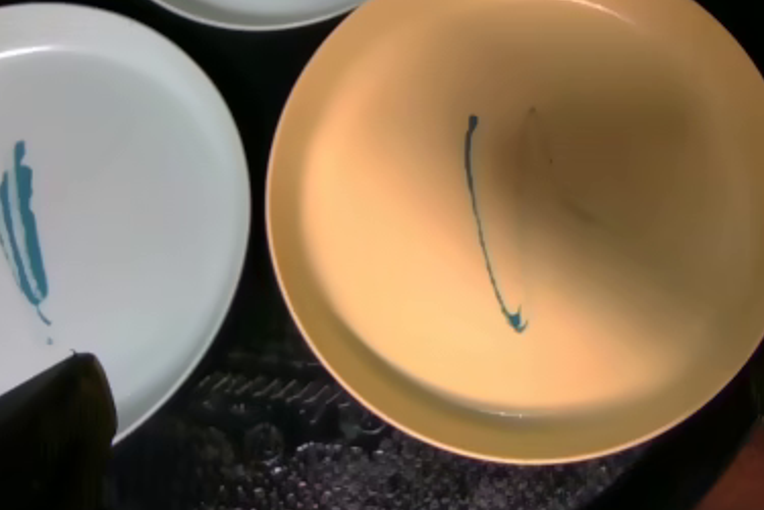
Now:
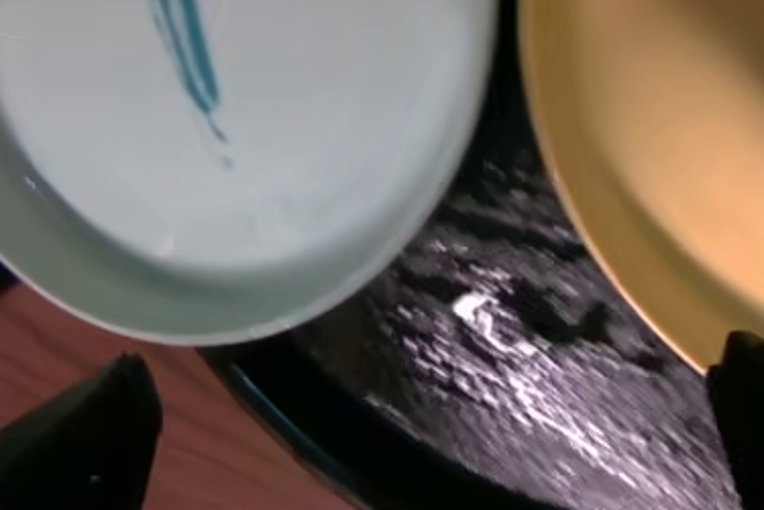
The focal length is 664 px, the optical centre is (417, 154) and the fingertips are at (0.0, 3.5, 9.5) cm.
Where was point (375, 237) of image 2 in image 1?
[167, 382]
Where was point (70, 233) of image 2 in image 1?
out of view
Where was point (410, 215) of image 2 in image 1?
[193, 361]
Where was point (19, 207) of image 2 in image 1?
out of view
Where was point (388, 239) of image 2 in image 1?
[175, 382]
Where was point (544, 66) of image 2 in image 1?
[281, 245]
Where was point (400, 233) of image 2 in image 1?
[184, 375]
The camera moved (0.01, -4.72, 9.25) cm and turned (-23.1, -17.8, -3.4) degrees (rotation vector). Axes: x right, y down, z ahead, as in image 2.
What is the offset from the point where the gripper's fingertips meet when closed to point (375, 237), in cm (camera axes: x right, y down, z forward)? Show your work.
In image 1: (167, 382)
Lens distortion: small
Corrected for the turn = (167, 382) rotated by (23.1, 17.8, 3.4) degrees = (389, 91)
Disparity in y = 91 − 237 = -146 px
Pixels from centre = 91 − 154 = -63 px
Depth = (focal length × move down − pixels from centre × move ahead) / disparity = (664 × (-4.72) − (-63) × 9.25) / (-146) = (-3134.08 − (-582.75)) / (-146) = -2551.33 / (-146) = 17.5 cm
Right of the camera = (x − centre x) × depth / focal length = (375 − 417) × 17.5 / 664 = -1.1 cm
Down from the camera = (y − centre y) × depth / focal length = (237 − 154) × 17.5 / 664 = 2.2 cm
From the fingertips = (right, down, depth) − fingertips = (-1.1, 2.2, 17.5) − (0.0, 3.5, 9.5) = (-1.1, -1.3, 8.0) cm
Between the fingers? no
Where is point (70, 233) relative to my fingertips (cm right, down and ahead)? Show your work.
In image 1: out of view, so can't triangulate
Estimated depth ≈ 20.7 cm
Right of the camera = (x − centre x) × depth / focal length = (70 − 417) × 20.7 / 664 = -10.8 cm
Down from the camera = (y − centre y) × depth / focal length = (233 − 154) × 20.7 / 664 = 2.5 cm
From the fingertips = (right, down, depth) − fingertips = (-10.8, 2.5, 20.7) − (0.0, 3.5, 9.5) = (-10.8, -1.0, 11.2) cm
Between the fingers? no
